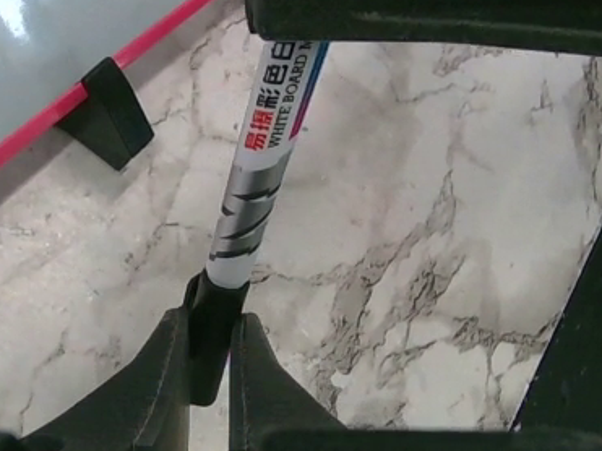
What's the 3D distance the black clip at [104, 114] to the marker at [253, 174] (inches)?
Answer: 3.7 inches
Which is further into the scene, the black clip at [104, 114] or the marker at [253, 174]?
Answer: The black clip
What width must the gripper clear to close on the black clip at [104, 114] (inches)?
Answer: 0.9 inches
